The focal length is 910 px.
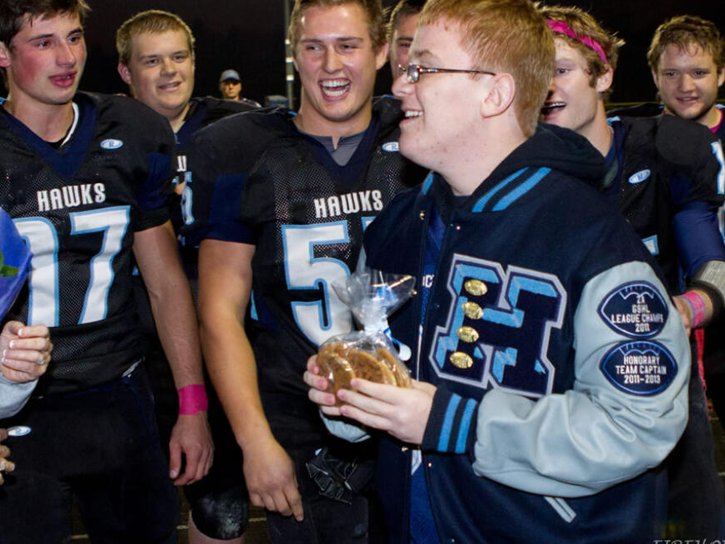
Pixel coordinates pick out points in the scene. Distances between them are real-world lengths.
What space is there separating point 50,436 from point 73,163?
970mm

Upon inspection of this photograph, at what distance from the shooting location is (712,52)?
4303 millimetres

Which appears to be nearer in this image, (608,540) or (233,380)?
(608,540)

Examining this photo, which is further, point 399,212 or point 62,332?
point 62,332

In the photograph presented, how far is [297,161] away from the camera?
317 centimetres

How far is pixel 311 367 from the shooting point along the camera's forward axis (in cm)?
210

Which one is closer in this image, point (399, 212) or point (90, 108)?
point (399, 212)

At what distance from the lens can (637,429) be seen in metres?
1.83

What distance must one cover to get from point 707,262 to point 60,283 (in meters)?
2.26

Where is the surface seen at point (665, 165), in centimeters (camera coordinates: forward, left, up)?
(328, -109, 38)

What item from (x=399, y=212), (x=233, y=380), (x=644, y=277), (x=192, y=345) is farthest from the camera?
(x=192, y=345)

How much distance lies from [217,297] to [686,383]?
168 cm

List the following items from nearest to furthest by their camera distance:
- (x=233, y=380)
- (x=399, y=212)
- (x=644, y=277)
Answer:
(x=644, y=277), (x=399, y=212), (x=233, y=380)

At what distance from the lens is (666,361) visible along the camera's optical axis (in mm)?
1870

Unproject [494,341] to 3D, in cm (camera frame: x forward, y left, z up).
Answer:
(203, -29, -15)

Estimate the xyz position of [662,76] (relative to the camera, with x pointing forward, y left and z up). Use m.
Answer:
(4.42, -1.46, 0.95)

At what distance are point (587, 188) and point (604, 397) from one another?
1.62ft

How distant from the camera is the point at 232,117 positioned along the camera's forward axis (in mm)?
3296

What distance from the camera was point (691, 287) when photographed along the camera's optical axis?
3.05 m

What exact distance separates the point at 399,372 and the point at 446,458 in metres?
0.26

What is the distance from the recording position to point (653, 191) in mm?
3252

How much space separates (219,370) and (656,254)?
1.61 m

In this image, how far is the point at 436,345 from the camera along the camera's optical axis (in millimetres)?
2123
